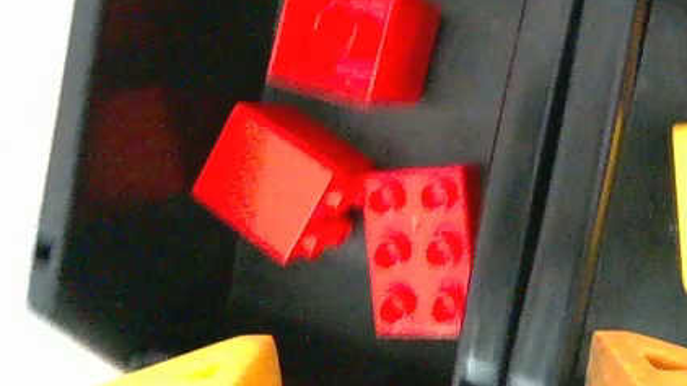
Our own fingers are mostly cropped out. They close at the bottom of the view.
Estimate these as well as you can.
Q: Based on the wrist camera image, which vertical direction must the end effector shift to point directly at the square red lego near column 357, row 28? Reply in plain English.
Looks like up.

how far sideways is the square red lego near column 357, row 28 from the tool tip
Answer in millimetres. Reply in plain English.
Just about 19 mm to the left.

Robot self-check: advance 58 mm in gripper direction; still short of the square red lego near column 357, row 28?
Yes

